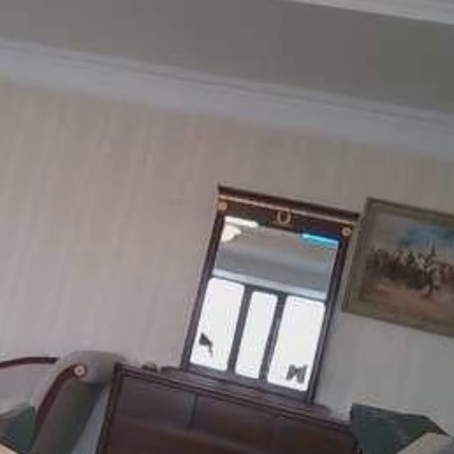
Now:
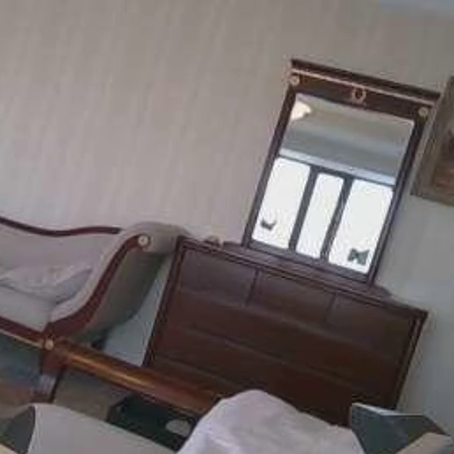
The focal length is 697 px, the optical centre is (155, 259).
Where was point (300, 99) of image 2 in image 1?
[228, 222]
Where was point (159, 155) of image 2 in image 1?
[93, 282]
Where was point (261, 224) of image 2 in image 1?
[198, 346]
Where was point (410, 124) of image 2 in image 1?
[335, 242]
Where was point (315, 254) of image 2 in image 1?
[254, 374]
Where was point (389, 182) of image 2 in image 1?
[321, 297]
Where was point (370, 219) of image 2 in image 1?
[305, 335]
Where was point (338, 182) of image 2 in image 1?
[272, 299]
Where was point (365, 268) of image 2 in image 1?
[303, 386]
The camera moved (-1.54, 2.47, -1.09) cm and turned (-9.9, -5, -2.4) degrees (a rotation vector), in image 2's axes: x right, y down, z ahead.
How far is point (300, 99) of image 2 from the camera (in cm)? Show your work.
In image 1: (228, 222)
Lens distortion: small
With the camera's turn undone = (228, 222) rotated by (9.9, 5, 2.4) degrees = (297, 102)
Parallax in x = 297 − 300 = -3 px, too small to triangulate
Estimated depth ≈ 353.5 cm
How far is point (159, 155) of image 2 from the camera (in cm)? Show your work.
In image 1: (93, 282)
Lens distortion: small
With the camera's turn undone = (93, 282) rotated by (9.9, 5, 2.4) degrees = (155, 160)
Parallax in y = 160 − 155 = 5 px, too small to triangulate
Estimated depth ≈ 374.6 cm
